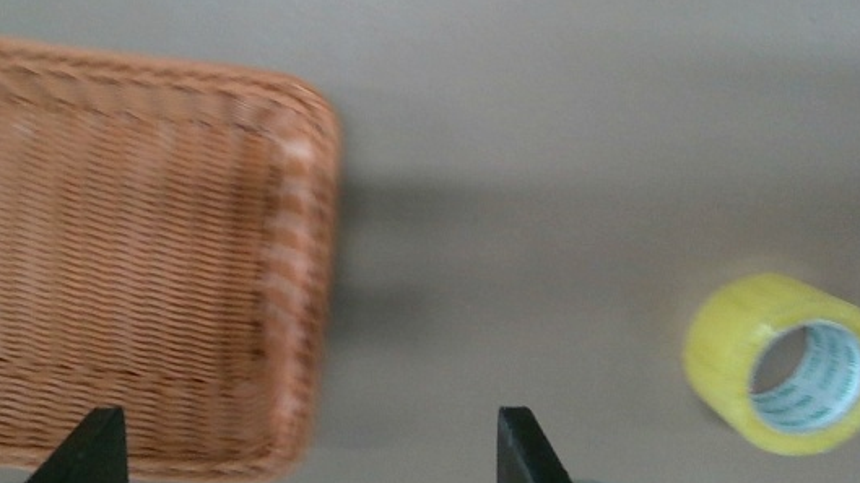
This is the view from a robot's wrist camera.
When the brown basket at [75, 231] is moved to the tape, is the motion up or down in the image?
Down.
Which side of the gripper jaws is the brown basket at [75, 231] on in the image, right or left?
Left.
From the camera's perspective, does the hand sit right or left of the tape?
Left.
